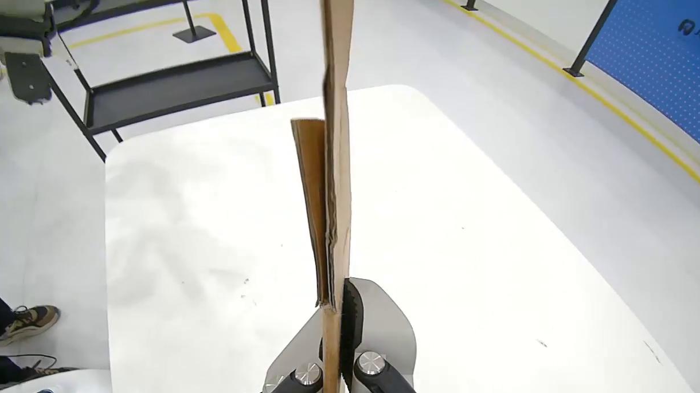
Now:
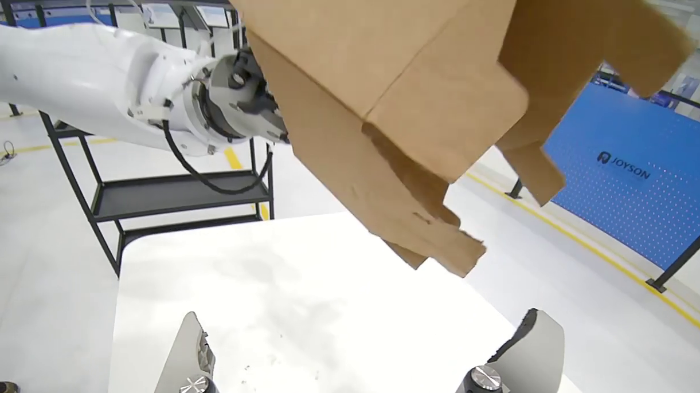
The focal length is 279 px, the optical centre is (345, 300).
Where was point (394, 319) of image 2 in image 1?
[414, 224]
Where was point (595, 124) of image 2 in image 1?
out of view
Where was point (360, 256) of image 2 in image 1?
[375, 148]
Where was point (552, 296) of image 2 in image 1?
[602, 197]
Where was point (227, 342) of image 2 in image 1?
[228, 253]
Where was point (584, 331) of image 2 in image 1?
[632, 240]
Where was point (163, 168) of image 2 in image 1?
[154, 61]
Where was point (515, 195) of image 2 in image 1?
[576, 72]
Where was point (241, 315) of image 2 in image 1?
[240, 223]
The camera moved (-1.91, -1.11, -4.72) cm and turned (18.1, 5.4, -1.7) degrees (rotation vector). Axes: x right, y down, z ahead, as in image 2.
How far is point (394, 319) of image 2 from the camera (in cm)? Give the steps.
Same point in image 1: (414, 224)
Lens distortion: small
Without the rotation = (414, 224) rotated by (-18.1, -5.4, 1.7) degrees = (386, 316)
Disparity in x = 386 − 394 = -8 px, too small to triangulate
Depth ≈ 45.0 cm
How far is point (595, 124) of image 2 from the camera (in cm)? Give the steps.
Same point in image 1: out of view, so can't triangulate
Depth ≈ 200.8 cm
